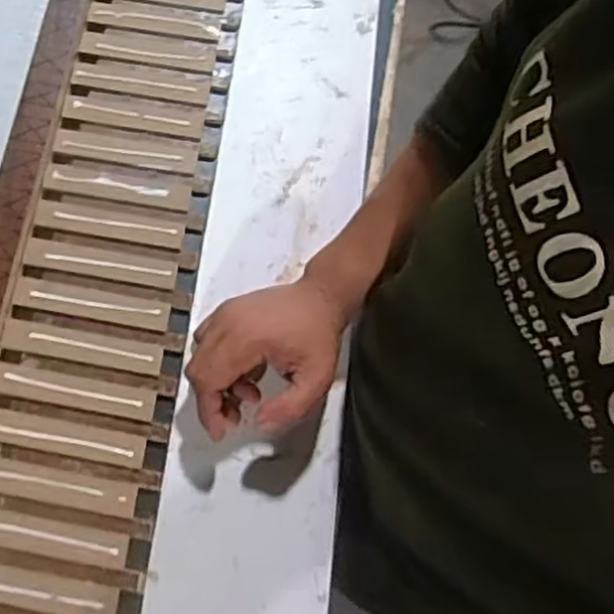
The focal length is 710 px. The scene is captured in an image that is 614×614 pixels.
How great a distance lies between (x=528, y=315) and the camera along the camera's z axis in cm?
29.7

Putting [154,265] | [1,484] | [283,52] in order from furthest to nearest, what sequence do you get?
[283,52]
[154,265]
[1,484]

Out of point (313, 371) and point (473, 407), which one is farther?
point (313, 371)

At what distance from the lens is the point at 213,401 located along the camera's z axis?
0.467m

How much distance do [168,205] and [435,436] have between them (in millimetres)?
257

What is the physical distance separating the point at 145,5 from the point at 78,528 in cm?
41.5

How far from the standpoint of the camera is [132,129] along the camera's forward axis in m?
0.532

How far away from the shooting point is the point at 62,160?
51.5cm

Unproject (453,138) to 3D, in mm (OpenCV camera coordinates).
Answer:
(80, -98, 421)

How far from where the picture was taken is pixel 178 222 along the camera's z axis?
0.522m

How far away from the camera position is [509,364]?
325 millimetres

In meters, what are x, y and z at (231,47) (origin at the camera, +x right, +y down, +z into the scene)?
(-0.065, -0.220, 0.578)

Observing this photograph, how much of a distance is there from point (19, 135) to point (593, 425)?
417 mm

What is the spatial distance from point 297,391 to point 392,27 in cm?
36.9

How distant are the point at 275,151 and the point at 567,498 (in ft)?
1.181

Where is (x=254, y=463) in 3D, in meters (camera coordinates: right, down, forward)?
(-0.041, 0.106, 0.510)

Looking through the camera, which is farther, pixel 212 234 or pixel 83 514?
pixel 212 234

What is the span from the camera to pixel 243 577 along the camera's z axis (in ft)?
1.610

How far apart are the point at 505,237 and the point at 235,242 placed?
0.934ft

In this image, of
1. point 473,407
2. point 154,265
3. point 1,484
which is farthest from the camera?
point 154,265

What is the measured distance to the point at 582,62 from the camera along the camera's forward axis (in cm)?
26.8

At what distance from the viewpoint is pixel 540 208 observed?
27.9cm
